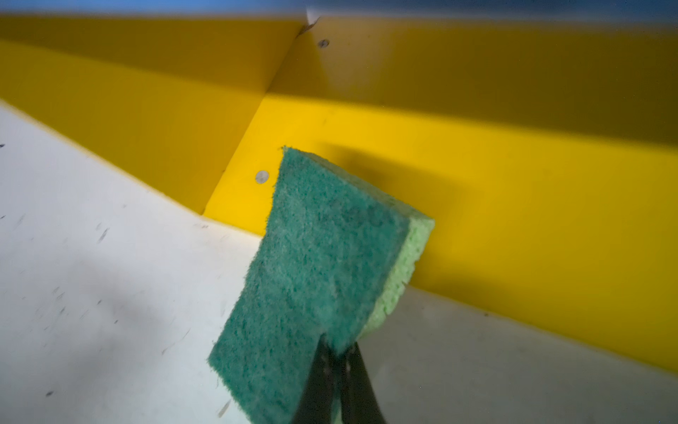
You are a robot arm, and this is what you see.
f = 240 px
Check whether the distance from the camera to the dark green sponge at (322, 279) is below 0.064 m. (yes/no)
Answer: no
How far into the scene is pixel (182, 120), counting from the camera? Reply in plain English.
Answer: It's roughly 0.137 m from the lens.
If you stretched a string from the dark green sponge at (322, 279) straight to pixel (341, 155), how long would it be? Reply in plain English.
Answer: Roughly 0.091 m in a straight line.
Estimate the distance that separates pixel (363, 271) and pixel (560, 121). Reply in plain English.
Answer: Straight line: 0.152 m.
